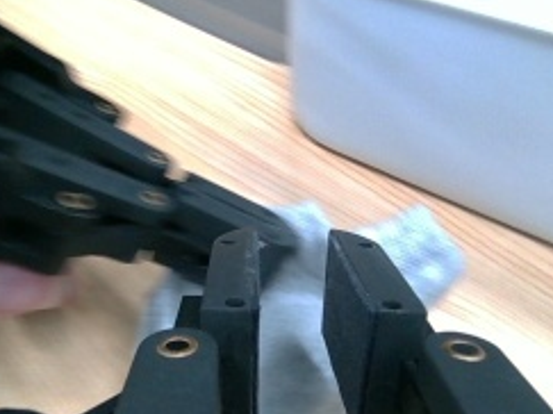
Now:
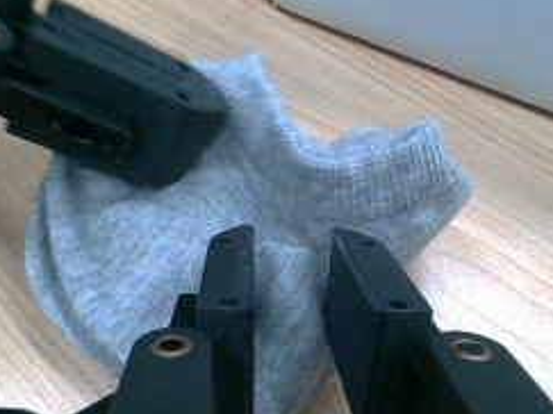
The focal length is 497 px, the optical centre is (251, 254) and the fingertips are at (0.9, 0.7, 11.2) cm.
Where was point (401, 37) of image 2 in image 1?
[413, 166]
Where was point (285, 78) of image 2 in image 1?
[333, 209]
